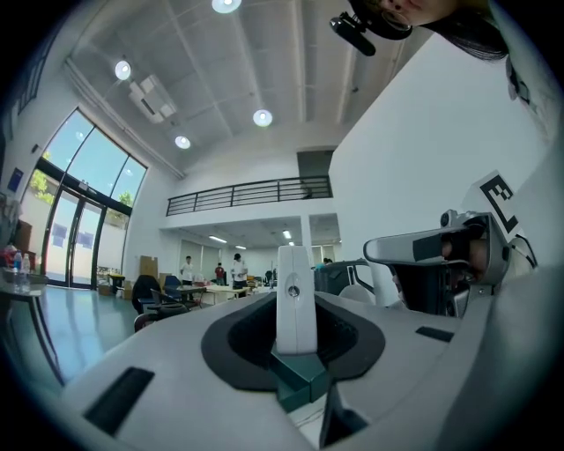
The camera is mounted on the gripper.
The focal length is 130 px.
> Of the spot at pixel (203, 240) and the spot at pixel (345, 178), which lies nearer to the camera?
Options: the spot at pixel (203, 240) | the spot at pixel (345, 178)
the spot at pixel (345, 178)
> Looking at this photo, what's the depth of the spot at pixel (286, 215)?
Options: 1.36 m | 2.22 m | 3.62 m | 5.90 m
3.62 m
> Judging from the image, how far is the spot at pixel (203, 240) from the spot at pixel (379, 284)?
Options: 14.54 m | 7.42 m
7.42 m
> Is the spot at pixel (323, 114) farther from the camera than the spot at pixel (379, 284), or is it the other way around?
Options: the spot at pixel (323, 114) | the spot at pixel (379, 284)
the spot at pixel (323, 114)
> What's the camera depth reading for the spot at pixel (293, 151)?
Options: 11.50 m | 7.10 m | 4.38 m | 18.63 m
4.38 m
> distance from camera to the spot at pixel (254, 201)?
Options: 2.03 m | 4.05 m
4.05 m
